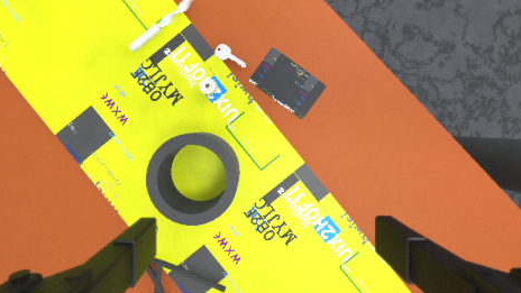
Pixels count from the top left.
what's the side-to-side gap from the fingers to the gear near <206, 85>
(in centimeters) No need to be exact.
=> left: 6
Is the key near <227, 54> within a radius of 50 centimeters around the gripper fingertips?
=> yes
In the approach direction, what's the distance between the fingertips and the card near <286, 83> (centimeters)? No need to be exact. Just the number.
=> 21
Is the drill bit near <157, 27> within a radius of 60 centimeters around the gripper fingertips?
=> yes
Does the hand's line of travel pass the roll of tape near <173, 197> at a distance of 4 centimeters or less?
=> no
